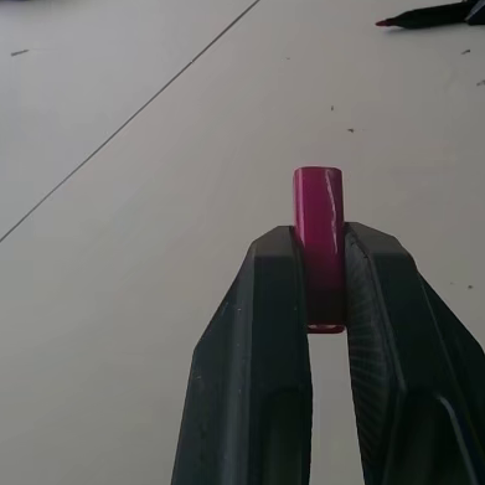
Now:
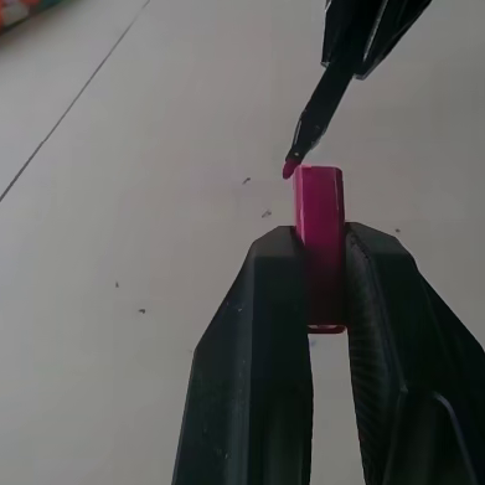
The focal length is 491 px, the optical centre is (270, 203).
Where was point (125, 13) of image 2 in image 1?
out of view
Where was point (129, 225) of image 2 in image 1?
[351, 68]
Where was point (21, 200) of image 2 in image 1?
[253, 30]
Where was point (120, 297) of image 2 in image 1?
[337, 121]
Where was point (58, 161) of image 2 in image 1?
[289, 6]
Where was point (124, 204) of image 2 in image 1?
[348, 50]
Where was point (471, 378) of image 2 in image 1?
on the gripper
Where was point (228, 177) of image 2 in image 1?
[453, 49]
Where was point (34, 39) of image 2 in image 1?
out of view
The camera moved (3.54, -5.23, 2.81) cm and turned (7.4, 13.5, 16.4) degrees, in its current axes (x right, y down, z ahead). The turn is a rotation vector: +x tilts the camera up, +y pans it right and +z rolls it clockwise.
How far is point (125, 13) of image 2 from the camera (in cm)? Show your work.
In image 1: out of view, so can't triangulate
Depth ~ 45.0 cm
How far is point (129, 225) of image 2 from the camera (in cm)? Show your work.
In image 1: (351, 68)
Lens distortion: small
Corrected for the turn = (351, 68) rotated by (-7.4, -13.5, -16.4) degrees = (204, 133)
Shift in y = 133 - 225 = -92 px
Pixels from centre = 133 - 203 = -70 px
Depth = (focal length * move down - pixels from centre * move ahead) / shift = (491 * (-5.23) - (-70) * 2.81) / (-92) = (-2567.93 - (-196.7)) / (-92) = -2371.23 / (-92) = 25.8 cm
